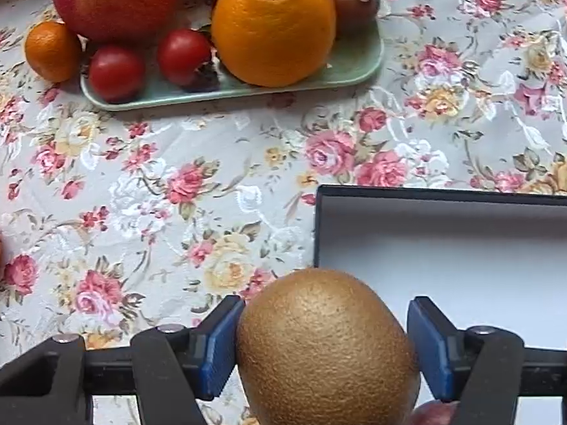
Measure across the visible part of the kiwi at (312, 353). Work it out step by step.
True size ≈ 4.7 cm
Edge pixels: (237, 353), (414, 353)
Size in pixels = 414 − 237 = 177 px
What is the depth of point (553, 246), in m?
0.256
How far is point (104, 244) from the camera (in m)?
0.244
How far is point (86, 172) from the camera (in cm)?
25.6
